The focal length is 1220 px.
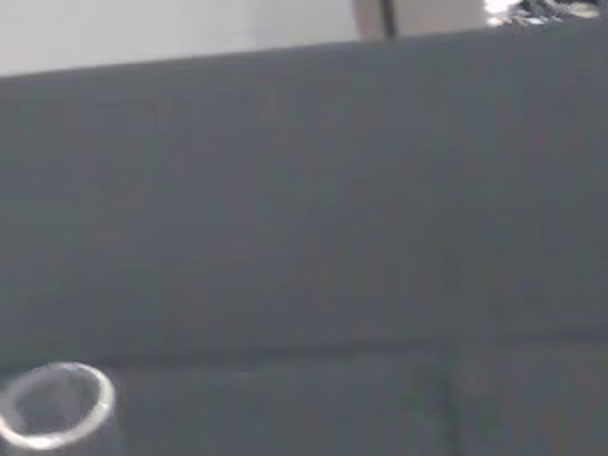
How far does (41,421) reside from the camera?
0.284 m

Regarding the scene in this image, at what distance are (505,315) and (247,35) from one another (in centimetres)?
148.1

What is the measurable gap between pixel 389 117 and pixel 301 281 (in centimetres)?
17.3

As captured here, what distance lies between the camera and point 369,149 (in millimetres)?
744

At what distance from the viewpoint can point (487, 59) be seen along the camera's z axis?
2.702ft

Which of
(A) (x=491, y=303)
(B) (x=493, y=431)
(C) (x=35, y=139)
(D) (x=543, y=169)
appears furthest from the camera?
(C) (x=35, y=139)

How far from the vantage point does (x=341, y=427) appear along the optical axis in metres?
0.548

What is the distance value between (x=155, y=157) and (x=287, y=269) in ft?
0.526

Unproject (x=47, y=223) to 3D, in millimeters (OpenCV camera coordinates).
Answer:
(-152, -3, 718)

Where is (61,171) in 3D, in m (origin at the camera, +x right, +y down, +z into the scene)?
(-0.154, -0.036, 0.768)

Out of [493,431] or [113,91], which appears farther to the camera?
[113,91]

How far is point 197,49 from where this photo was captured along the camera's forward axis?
6.658 ft

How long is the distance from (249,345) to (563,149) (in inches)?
9.28

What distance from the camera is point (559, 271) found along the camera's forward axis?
0.622 metres

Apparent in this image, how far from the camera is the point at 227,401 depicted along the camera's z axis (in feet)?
1.872

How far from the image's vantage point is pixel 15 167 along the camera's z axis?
30.69 inches

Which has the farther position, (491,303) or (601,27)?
(601,27)

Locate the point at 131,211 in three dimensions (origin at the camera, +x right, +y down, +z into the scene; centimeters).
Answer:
(-10.3, -1.0, 71.9)

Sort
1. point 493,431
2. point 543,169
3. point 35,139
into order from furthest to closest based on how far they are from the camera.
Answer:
1. point 35,139
2. point 543,169
3. point 493,431

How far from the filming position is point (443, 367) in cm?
57.3

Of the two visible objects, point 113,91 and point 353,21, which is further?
point 353,21

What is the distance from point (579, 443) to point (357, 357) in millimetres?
113

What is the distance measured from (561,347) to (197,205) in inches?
9.45
